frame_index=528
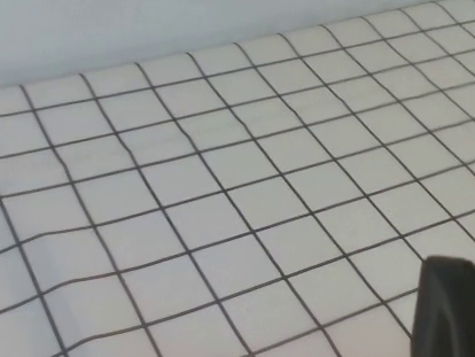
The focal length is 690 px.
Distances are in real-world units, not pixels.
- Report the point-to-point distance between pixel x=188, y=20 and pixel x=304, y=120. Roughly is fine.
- Just about 0.13 metres.
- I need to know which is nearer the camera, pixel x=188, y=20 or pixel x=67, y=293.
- Pixel x=67, y=293, by the look of it.
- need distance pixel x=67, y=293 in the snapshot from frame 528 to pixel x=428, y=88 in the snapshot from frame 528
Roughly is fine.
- Close to 0.36 metres.
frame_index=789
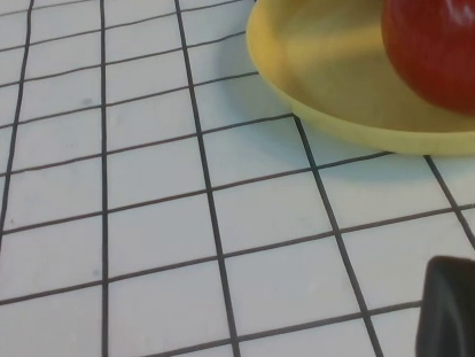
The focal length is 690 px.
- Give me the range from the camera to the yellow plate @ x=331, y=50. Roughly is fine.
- About 0.36 metres.
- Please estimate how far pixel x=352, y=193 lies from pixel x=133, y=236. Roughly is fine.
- Straight line: 0.10 metres.
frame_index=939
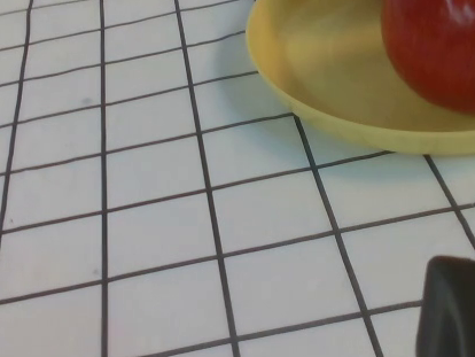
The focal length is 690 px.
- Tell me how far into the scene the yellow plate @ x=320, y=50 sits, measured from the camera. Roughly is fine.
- That's 0.36 metres.
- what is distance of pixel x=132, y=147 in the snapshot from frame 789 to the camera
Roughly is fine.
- About 0.34 metres from the camera.
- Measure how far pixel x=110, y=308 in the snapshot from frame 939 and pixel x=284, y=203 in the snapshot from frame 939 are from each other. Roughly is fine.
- About 0.08 metres.
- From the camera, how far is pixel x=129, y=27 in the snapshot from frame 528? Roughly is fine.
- 0.55 metres.
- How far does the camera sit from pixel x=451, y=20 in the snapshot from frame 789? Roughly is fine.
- About 0.27 metres from the camera.
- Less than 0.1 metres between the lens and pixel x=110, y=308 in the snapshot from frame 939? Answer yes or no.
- no
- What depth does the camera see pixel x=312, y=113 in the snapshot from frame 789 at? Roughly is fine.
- I'd say 0.31 metres.
